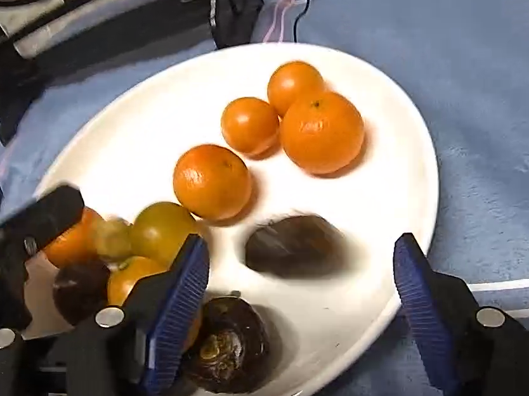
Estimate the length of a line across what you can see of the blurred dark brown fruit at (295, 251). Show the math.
True size: about 2.7 cm
Opposite edges: (295, 215), (295, 279)
Size in pixels = 279 - 215 = 64 px
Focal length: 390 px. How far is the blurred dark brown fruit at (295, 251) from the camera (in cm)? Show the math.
Depth = focal length * true size / size in pixels = 390 * 2.7 / 64 = 16.5 cm
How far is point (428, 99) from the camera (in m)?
0.237
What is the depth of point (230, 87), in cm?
28.0
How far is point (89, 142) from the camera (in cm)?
26.5
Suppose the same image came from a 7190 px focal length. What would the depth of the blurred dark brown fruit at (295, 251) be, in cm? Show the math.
Depth = focal length * true size / size in pixels = 7190 * 2.7 / 64 = 303.3 cm
